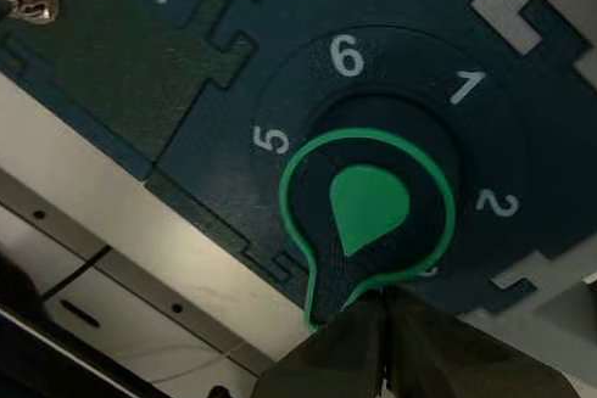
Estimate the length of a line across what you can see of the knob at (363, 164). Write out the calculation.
Actual span ~ 4.6 cm
Edges: (347, 99), (394, 282)
Apparent span = sqrt((394 - 347)**2 + (282 - 99)**2) = 189 px
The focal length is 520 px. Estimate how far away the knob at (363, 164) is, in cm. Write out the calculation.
Distance from the camera = focal length * actual span / apparent span = 520 * 4.6 / 189 = 12.7 cm
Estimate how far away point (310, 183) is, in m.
0.118
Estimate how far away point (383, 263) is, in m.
0.124
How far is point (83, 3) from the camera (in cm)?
13.1
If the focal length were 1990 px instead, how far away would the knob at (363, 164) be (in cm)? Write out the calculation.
Distance from the camera = focal length * actual span / apparent span = 1990 * 4.6 / 189 = 48.4 cm
